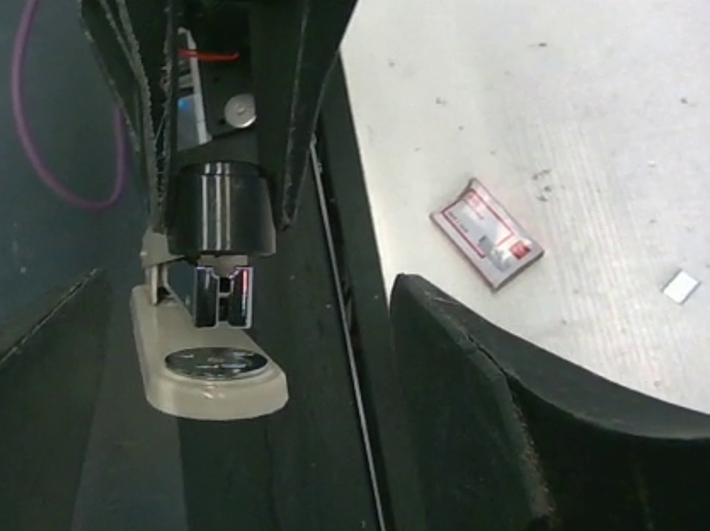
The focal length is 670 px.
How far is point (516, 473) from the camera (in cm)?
8.0
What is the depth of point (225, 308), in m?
0.176
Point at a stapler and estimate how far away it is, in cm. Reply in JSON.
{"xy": [215, 344], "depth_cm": 18.3}
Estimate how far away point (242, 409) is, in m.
0.170
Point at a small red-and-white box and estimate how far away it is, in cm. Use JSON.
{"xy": [484, 234], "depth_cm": 43.9}
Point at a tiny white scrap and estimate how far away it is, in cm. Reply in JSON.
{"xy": [681, 286], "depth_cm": 39.9}
